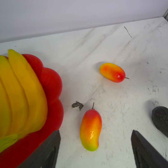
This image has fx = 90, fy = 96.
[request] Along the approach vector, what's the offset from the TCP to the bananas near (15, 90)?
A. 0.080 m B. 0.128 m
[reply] B
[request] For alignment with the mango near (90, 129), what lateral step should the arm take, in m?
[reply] Left: 0.011 m.
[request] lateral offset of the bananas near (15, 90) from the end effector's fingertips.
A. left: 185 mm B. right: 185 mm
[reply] A
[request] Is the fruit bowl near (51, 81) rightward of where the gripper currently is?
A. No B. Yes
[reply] A
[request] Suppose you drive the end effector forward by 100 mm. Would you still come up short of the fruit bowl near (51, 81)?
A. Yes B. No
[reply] A
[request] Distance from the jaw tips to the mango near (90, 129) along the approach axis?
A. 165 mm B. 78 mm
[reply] B
